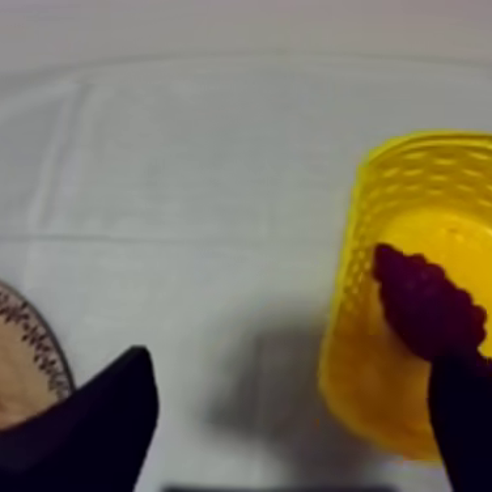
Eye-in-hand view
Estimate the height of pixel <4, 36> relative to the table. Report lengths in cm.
roughly 3.3 cm
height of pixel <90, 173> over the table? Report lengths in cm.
roughly 0.0 cm
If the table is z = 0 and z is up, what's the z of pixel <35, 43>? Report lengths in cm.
roughly 2.0 cm
